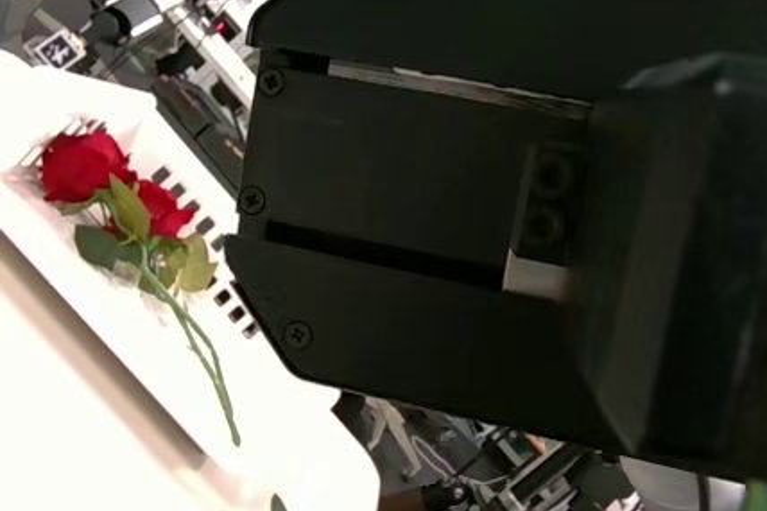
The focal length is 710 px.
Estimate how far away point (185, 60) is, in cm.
395.8
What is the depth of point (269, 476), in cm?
67.2
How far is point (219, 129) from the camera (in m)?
5.16
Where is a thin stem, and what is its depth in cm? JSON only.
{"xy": [147, 275], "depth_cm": 67.1}
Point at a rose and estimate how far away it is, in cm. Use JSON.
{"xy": [67, 167], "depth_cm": 64.4}
